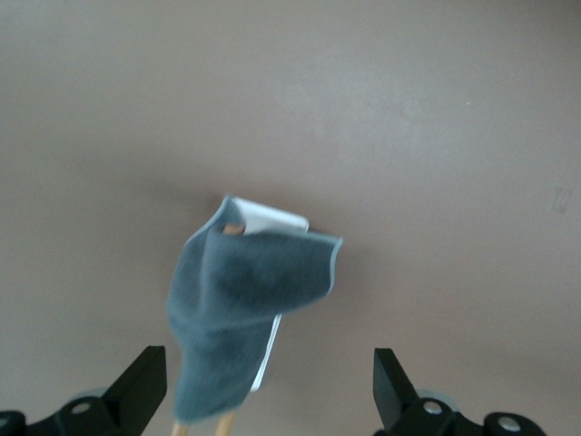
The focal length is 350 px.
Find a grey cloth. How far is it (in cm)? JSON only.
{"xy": [234, 282], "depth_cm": 29.4}
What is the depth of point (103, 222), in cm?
42.7
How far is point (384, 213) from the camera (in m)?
0.417
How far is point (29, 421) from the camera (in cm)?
49.0
